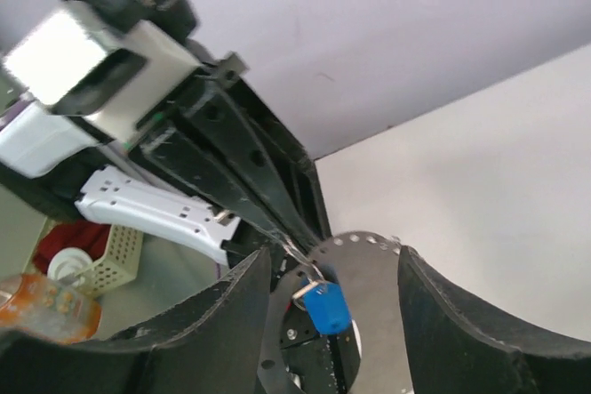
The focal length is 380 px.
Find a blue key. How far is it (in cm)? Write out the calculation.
Position in the image: (324, 301)
Endpoints: (310, 315), (346, 302)
Apparent size = sqrt((346 - 310)^2 + (315 - 302)^2) = 38 px
True size: about 2.2 cm
Distance = focal length * true size / apparent size = 380 * 2.2 / 38 = 22.0 cm
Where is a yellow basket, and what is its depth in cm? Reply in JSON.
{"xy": [113, 270], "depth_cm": 68.6}
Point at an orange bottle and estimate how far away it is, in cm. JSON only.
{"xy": [27, 302], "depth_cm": 57.5}
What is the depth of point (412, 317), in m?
0.114
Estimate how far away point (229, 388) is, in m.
0.087
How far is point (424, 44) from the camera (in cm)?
67.7
